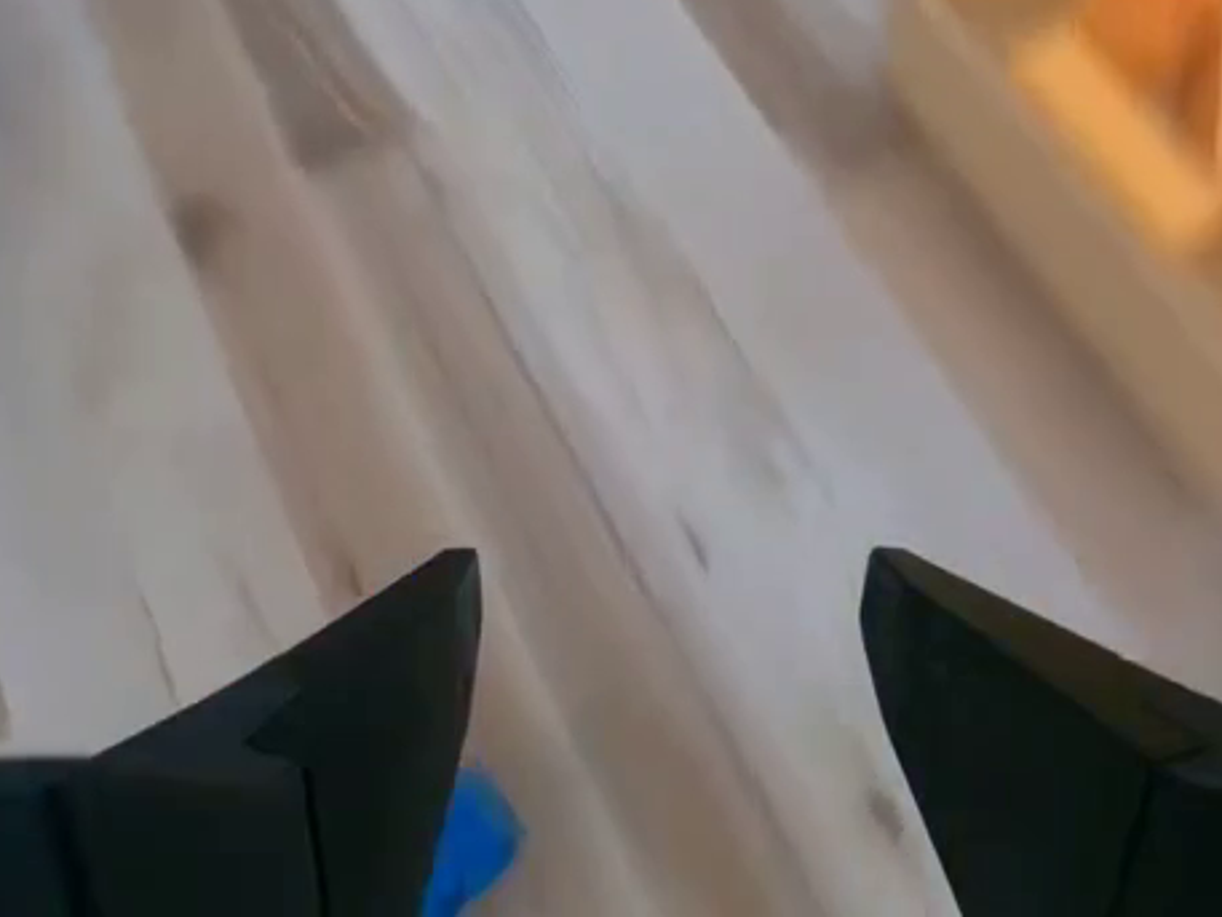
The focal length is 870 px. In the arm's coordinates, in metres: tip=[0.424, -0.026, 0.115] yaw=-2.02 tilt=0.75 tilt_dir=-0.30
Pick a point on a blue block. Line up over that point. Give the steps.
Blue block: pixel (482, 832)
Spot straight below the gripper: (697, 684)
Error right in the image ≈ -0.046 m
Error up in the image ≈ -0.033 m
Image right, in the arm's axes = (cos(yaw), sin(yaw)) = (cos(-2.02), sin(-2.02)) = (-0.434, -0.901)
Image up, in the arm's axes = (-sin(yaw), cos(yaw)) = (0.901, -0.434)
Move = error right · image right + error up · image up = -0.046 · (-0.434, -0.901) + (-0.033) · (0.901, -0.434) = (-0.010, 0.056) m
Goal = tip + move = (0.424, -0.026) + (-0.010, 0.056) = (0.414, 0.030) m
Length of the move = √((-0.010)² + 0.056²) = 0.057 m
Lined up to begin with (within 0.02 m)? 0.057 ≥ 0.02, so no
